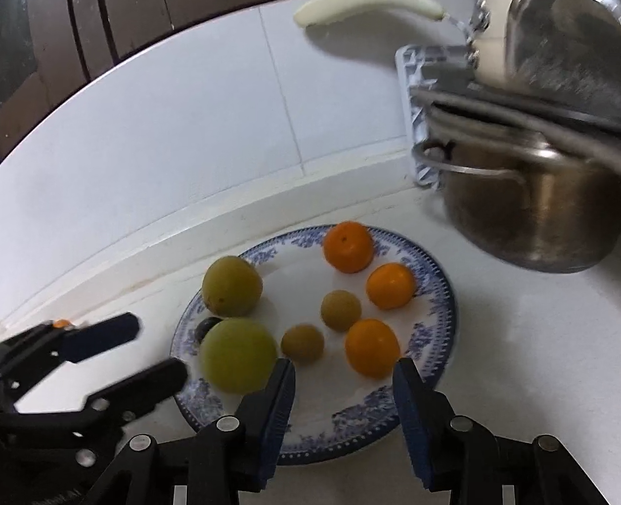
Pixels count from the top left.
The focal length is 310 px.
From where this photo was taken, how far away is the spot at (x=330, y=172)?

31.8 cm

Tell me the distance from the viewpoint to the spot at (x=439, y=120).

19.6 cm

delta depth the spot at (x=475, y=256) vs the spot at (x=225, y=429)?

15.3 cm

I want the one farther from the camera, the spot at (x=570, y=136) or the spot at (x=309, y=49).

The spot at (x=309, y=49)

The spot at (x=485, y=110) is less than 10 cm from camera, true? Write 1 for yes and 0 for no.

0

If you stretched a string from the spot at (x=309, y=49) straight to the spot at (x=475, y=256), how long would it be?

24.7 cm

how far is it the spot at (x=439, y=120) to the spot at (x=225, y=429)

22.5 cm

